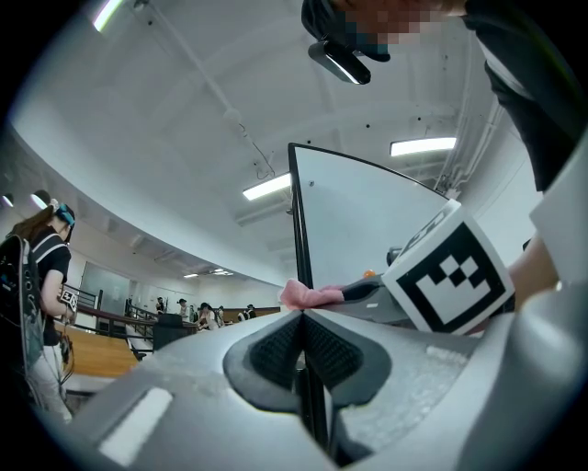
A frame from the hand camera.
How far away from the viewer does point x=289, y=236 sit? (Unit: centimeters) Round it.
389 centimeters
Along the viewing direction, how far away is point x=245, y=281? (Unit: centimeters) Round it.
449 centimeters
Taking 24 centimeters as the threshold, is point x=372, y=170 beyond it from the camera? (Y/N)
Y
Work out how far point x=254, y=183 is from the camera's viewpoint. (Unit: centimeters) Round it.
254 centimeters
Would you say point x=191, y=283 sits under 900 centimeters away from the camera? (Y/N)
Y
